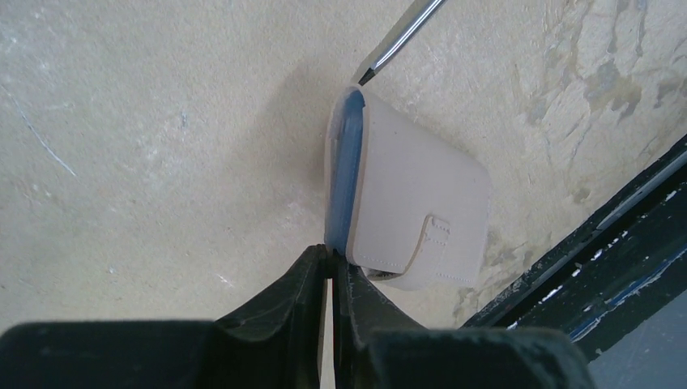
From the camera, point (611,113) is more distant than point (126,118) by 6.6 centimeters.
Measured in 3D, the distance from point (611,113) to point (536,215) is 7.9 centimeters.
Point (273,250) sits 20.0 centimeters from the camera.
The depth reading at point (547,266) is 26.6 centimeters.
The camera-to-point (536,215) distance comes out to 24.1 centimeters.
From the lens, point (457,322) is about 26.6 centimeters away.
